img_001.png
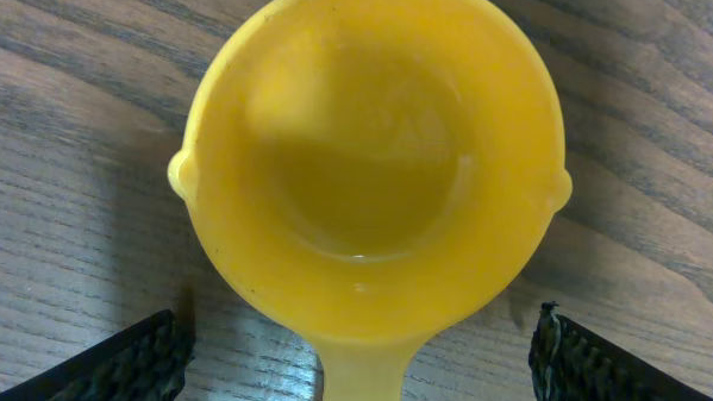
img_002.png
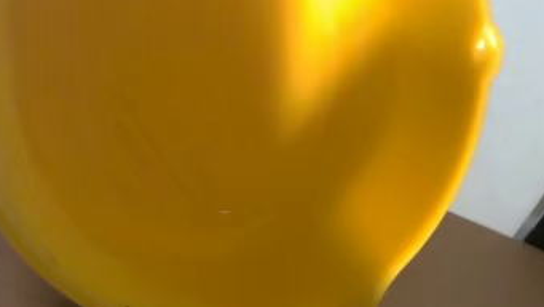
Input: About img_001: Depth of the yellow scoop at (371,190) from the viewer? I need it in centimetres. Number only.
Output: 9.5
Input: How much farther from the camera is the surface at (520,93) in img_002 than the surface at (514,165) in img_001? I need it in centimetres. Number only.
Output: 52.7
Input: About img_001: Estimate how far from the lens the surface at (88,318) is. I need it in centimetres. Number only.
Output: 9.6
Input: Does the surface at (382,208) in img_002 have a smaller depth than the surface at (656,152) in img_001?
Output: yes
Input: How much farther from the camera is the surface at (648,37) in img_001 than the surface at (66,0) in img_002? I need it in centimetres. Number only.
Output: 2.2
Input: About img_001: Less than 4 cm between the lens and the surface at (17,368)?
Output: no
